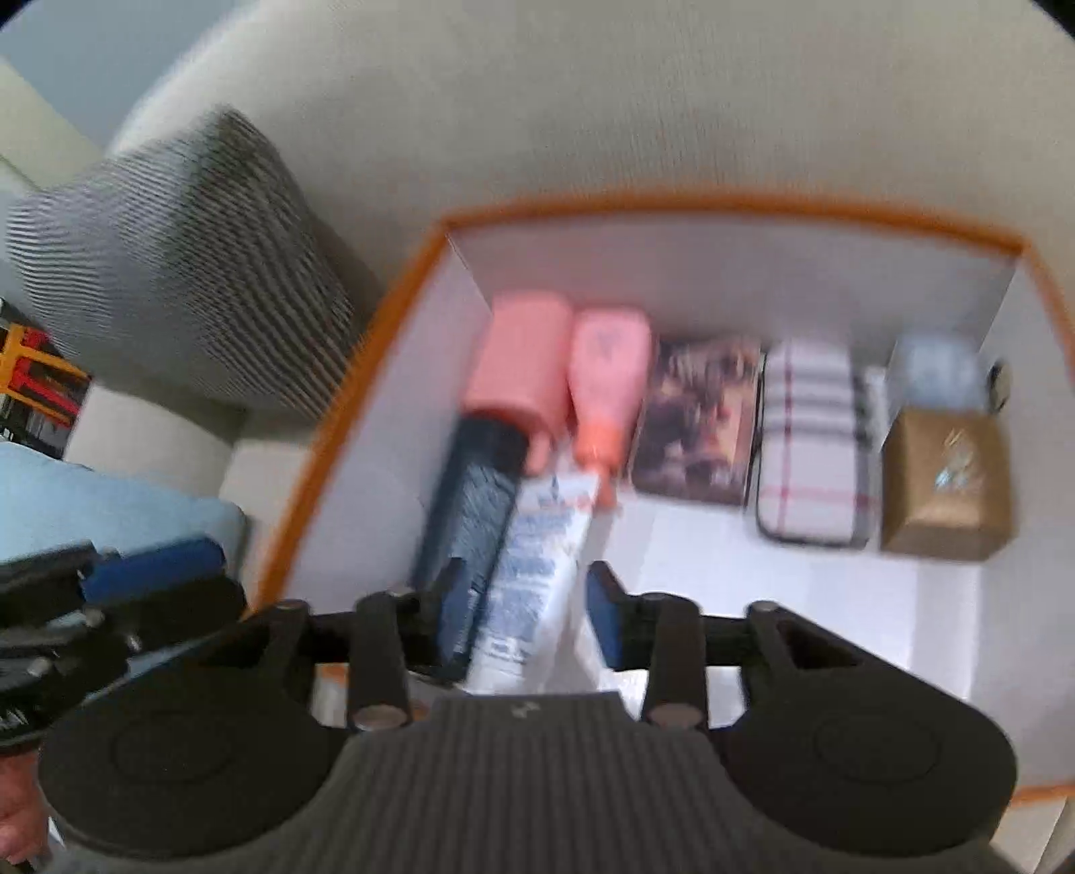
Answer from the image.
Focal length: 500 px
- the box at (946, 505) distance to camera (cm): 16
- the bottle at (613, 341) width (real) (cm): 3
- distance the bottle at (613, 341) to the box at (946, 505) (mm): 186
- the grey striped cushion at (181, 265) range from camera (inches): 8
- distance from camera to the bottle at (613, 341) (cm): 26
